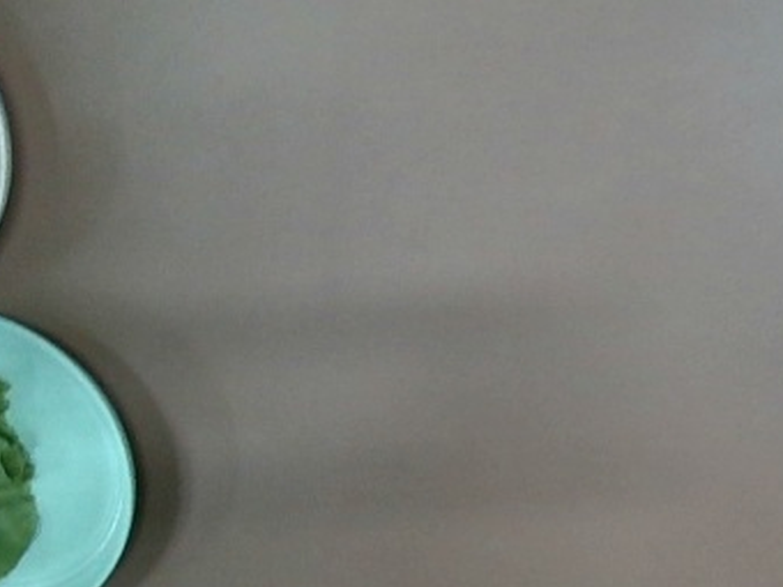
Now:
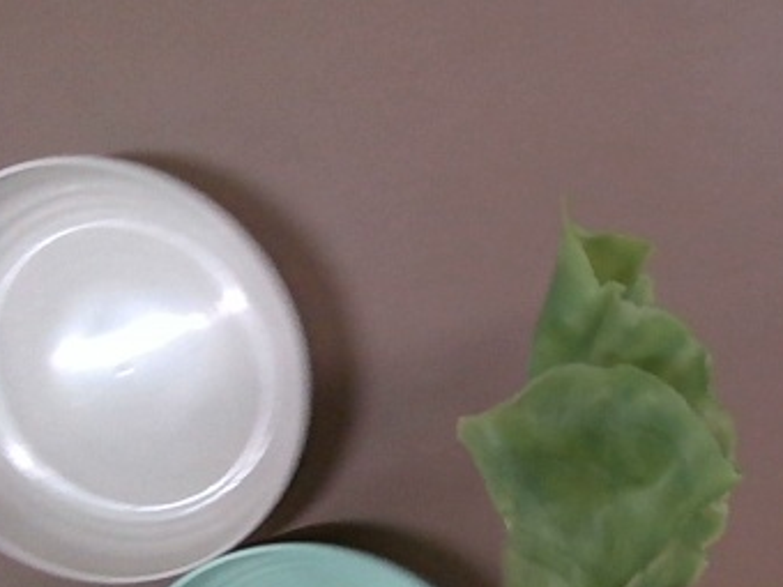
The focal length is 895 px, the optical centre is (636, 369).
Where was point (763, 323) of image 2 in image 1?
[402, 226]
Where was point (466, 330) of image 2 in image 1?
[165, 172]
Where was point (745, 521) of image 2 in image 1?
[359, 383]
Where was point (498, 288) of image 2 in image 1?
[197, 145]
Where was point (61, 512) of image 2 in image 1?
out of view
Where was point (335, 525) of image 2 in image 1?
[27, 307]
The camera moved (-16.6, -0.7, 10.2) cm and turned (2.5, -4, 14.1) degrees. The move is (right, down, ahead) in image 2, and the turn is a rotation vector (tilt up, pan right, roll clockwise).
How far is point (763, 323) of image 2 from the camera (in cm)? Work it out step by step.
Match in image 1: (402, 226)
Lens distortion: small
Without the rotation = (402, 226) rotated by (-2.5, 4, -14.1) degrees = (446, 320)
Shift in x = 446 − 763 = -317 px
Pixels from centre = 446 − 636 = -190 px
Depth = (focal length × move right − pixels from centre × move ahead) ÷ shift = (895 × (-16.6) − (-190) × 10.2) ÷ (-317) = (-14857 − (-1938)) ÷ (-317) = -12919 ÷ (-317) = 40.8 cm
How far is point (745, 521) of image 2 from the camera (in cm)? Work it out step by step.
Match in image 1: (359, 383)
Lens distortion: small
Without the rotation = (359, 383) rotated by (-2.5, 4, -14.1) degrees = (441, 480)
Shift in x = 441 − 745 = -304 px
Pixels from centre = 441 − 636 = -195 px
Depth = (focal length × move right − pixels from centre × move ahead) ÷ shift = (895 × (-16.6) − (-195) × 10.2) ÷ (-304) = (-14857 − (-1989)) ÷ (-304) = -12868 ÷ (-304) = 42.3 cm
